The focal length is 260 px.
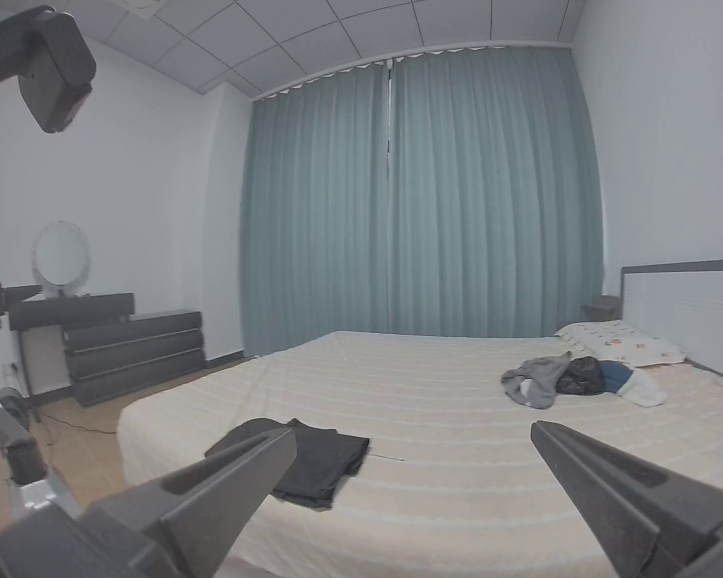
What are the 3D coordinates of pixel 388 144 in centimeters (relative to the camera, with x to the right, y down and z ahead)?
(19.9, -121.6, 205.7)

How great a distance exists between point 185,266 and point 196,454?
2.437 m

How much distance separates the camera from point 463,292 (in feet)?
6.128

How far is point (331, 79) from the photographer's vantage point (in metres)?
2.290

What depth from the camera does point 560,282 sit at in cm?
158.6

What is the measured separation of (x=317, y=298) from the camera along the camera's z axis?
2363 millimetres

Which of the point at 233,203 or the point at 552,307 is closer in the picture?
the point at 552,307

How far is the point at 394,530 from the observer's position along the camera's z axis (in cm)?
30.2

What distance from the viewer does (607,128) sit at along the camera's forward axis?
1.166 m

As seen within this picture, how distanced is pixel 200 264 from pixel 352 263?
1456 millimetres

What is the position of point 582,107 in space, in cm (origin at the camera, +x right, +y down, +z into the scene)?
(170.8, -152.6, 140.3)

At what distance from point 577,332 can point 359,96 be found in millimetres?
2601

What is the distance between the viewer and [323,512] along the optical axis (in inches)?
13.82

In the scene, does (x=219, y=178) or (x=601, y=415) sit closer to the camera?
(x=601, y=415)

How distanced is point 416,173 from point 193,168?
7.335ft

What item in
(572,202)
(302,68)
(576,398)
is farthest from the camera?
(302,68)

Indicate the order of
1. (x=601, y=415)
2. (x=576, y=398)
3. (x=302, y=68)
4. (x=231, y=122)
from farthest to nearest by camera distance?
(x=231, y=122) → (x=302, y=68) → (x=576, y=398) → (x=601, y=415)

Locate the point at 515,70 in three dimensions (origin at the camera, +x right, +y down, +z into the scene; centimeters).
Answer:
(122.4, -191.0, 160.1)

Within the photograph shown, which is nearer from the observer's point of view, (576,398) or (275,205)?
(576,398)

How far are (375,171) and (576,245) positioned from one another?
170.2 centimetres

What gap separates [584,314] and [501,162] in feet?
4.386

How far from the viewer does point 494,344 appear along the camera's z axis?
1.358m

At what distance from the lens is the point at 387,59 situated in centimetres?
204.0
